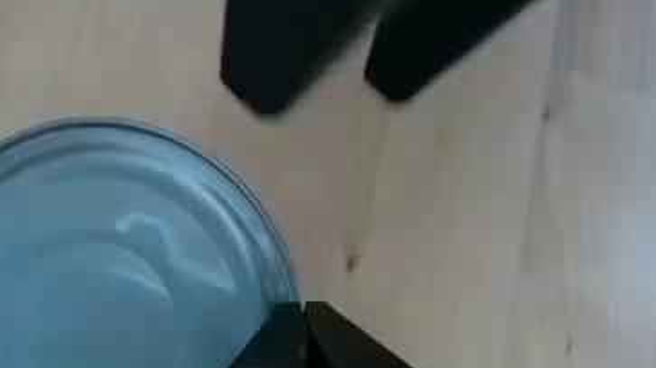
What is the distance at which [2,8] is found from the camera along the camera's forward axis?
5.90 inches

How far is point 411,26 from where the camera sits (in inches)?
5.11

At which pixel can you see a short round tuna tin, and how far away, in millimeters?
[89, 284], 110 millimeters

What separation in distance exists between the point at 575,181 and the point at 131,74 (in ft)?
0.432

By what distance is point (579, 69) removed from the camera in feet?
0.624

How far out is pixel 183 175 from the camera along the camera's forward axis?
0.113m

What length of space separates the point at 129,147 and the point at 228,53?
0.038 m

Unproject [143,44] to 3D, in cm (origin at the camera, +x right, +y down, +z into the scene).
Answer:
(-5.1, -3.9, 15.8)

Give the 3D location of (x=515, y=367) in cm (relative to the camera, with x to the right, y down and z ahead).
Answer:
(5.2, 5.2, 17.1)

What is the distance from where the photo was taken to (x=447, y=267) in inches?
6.71

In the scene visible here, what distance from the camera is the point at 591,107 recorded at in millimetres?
189

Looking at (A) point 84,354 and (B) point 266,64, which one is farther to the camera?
(A) point 84,354

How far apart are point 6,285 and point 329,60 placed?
0.259ft

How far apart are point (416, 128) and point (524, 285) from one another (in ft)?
0.179

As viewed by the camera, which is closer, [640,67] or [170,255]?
[170,255]

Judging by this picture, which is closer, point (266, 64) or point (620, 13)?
point (266, 64)

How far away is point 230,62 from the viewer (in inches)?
3.37

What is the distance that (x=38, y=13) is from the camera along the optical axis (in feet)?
0.499
